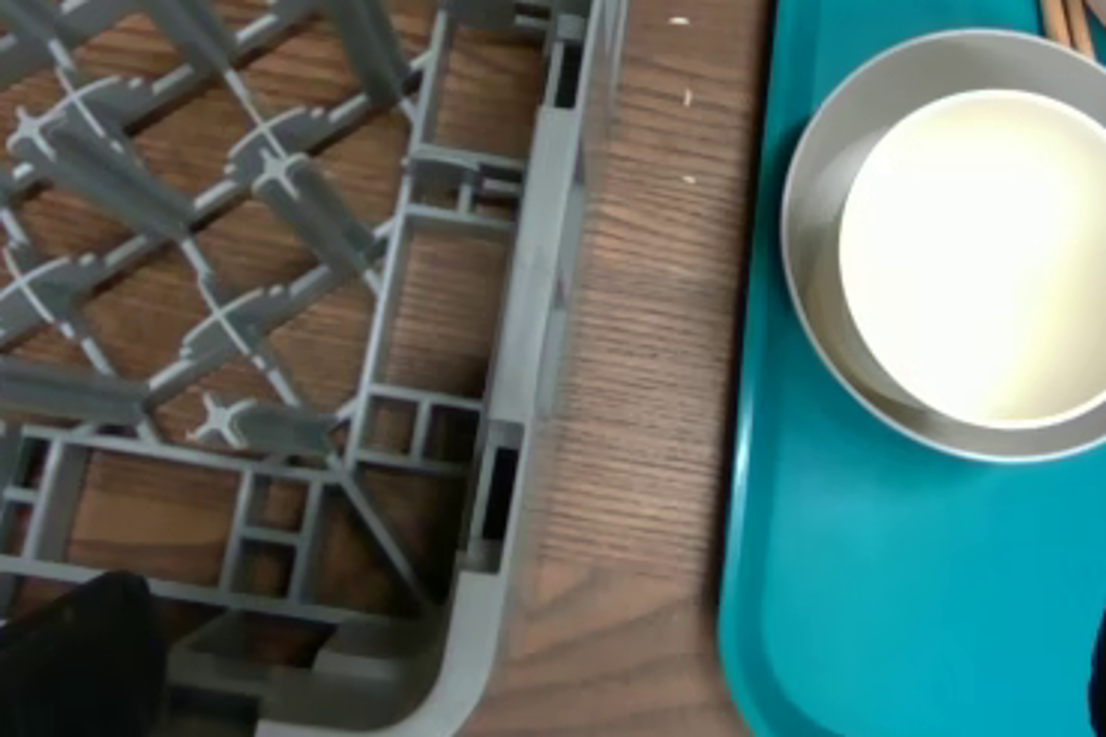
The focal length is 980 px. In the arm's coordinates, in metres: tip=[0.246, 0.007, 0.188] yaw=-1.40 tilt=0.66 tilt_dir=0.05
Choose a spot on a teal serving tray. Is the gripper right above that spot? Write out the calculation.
Teal serving tray: at (924, 570)
Where the gripper would land: (568, 532)
Offset right in the picture ≈ 0.107 m
Offset up in the picture ≈ -0.011 m
Picture right, in the arm's axes = (cos(yaw), sin(yaw)) = (cos(-1.40), sin(-1.40)) = (0.170, -0.985)
Picture up, in the arm's axes = (-sin(yaw), cos(yaw)) = (0.985, 0.170)
Move = offset right · picture right + offset up · picture up = 0.107 · (0.170, -0.985) + (-0.011) · (0.985, 0.170) = (0.007, -0.107) m
New position = tip + move = (0.246, 0.007) + (0.007, -0.107) = (0.253, -0.100) m
Distance to move = √(0.007² + (-0.107)²) = 0.107 m
Lined up (within 0.02 m)? 0.107 ≥ 0.02, so no
